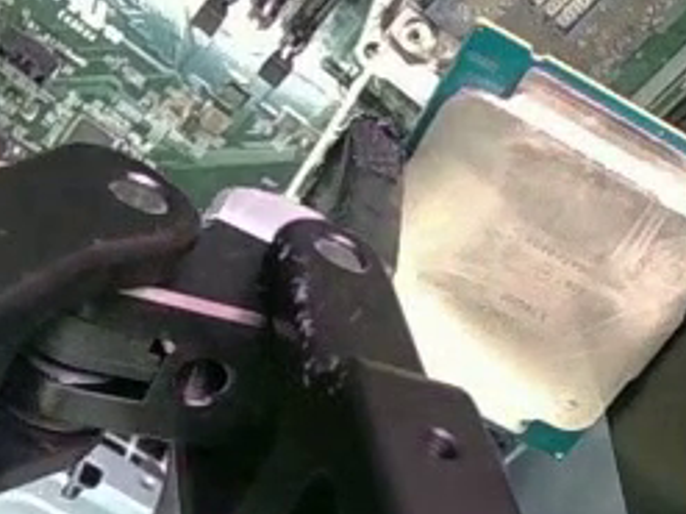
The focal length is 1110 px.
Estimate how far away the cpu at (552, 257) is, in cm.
15.1
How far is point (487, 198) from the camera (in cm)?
13.9
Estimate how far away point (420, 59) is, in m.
0.290
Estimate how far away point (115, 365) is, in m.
0.102
